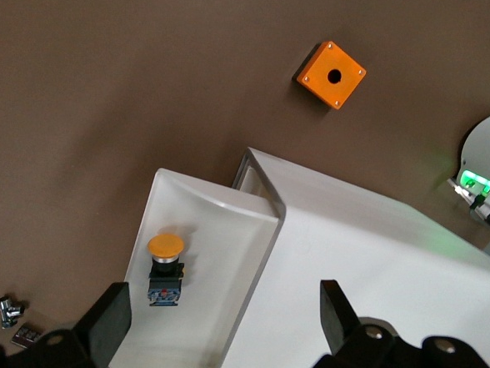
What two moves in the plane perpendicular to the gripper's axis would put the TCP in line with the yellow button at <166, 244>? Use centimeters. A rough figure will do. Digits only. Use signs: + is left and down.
(8, 4)

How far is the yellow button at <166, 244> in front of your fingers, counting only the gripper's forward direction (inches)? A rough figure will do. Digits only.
7

